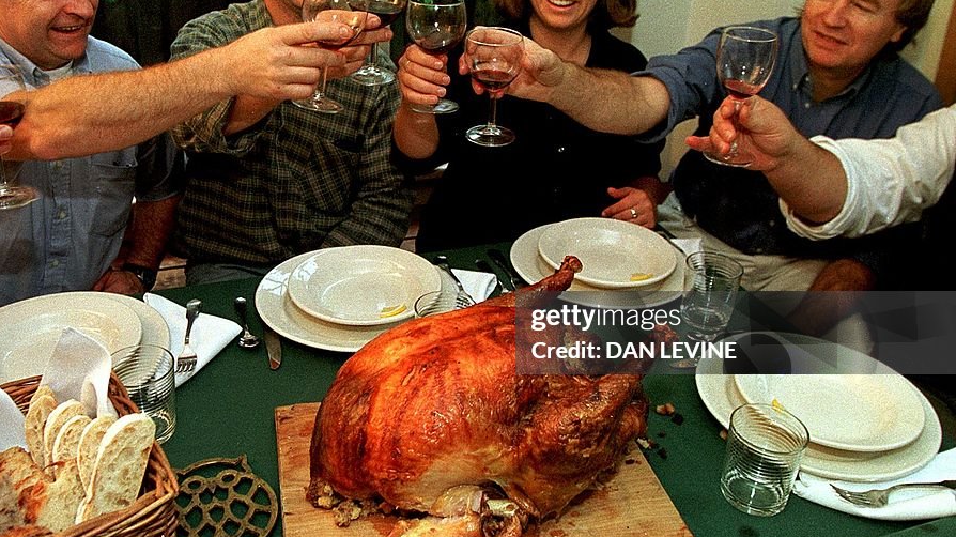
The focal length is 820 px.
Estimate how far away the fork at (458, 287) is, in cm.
154.2
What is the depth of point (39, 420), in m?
0.963
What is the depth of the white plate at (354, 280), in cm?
159.5
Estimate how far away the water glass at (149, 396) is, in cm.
124.3
